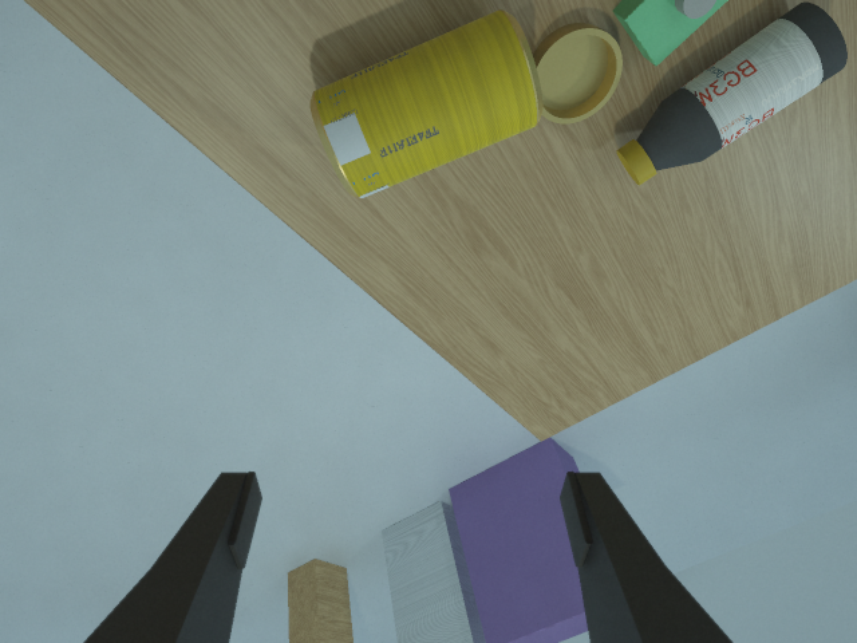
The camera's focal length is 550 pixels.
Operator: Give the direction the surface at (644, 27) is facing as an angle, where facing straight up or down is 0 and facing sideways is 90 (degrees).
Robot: 0°
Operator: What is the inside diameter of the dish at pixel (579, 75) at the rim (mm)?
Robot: 52 mm
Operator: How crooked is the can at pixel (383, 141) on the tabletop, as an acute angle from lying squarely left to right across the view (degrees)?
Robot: 19°
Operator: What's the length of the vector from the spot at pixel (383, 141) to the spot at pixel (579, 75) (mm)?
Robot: 151 mm
